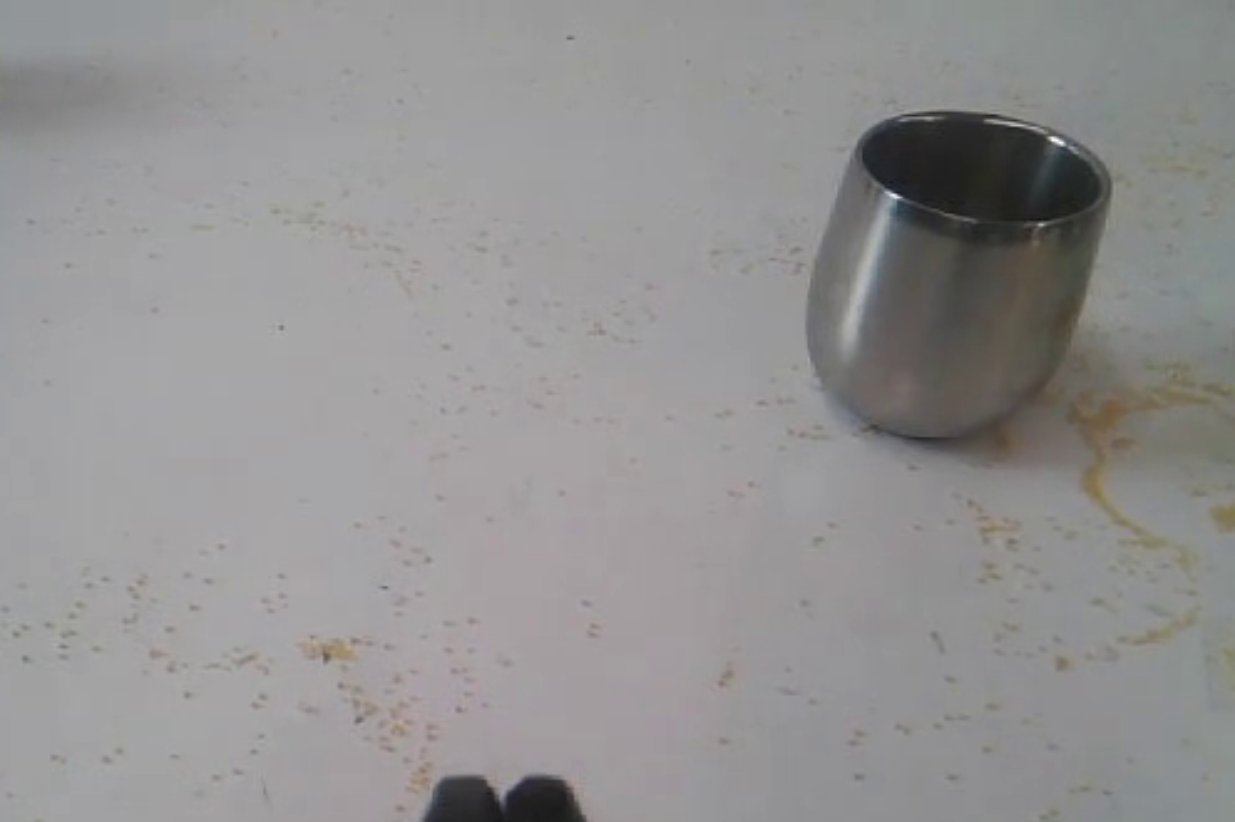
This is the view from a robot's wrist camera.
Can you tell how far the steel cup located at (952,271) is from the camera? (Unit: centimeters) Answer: Roughly 33 cm.
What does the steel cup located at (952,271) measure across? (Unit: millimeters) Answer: Roughly 72 mm.
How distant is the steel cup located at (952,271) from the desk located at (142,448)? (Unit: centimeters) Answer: Roughly 23 cm.
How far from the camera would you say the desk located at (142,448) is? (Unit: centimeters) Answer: Roughly 37 cm.
